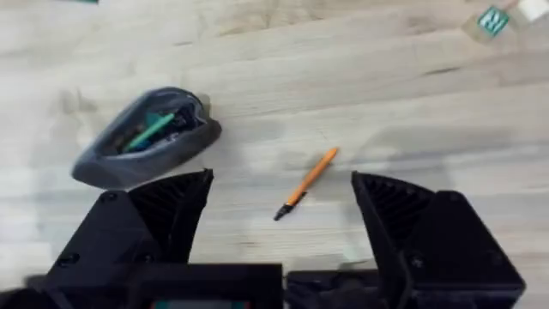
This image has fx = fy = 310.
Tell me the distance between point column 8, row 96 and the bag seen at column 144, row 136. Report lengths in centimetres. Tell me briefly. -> Roughly 33.9 centimeters.
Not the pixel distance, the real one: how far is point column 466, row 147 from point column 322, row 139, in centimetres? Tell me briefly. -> Best guess: 20.0 centimeters.
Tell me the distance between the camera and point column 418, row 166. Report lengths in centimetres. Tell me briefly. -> Estimated at 44.9 centimeters.
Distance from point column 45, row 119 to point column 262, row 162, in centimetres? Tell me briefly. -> Looks like 42.8 centimeters.
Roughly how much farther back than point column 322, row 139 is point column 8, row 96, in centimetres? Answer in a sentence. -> Depth difference is 12.8 centimeters.
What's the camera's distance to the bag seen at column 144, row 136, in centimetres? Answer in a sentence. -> It's about 49.9 centimeters away.
